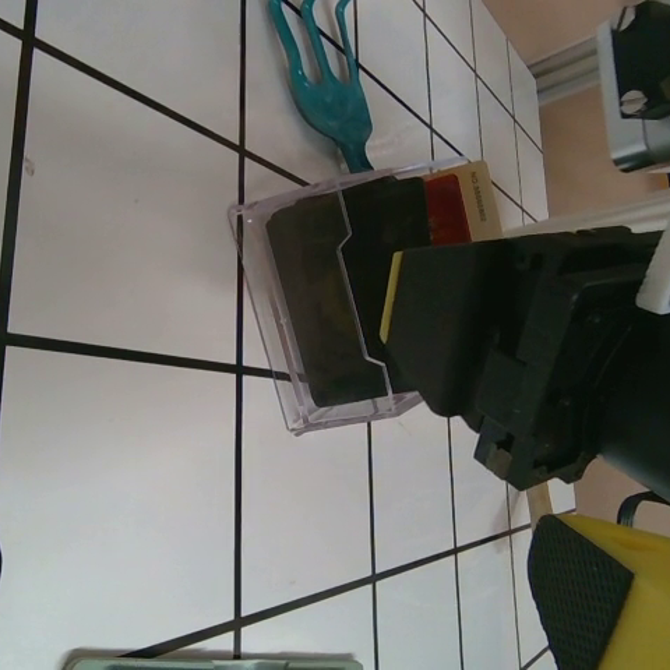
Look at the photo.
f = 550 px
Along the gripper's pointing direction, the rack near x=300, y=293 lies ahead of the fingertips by 0.15 m.
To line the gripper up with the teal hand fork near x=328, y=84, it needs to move 0.04 m right.
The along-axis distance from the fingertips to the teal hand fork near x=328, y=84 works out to 0.27 m.
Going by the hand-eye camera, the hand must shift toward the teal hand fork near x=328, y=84 up.
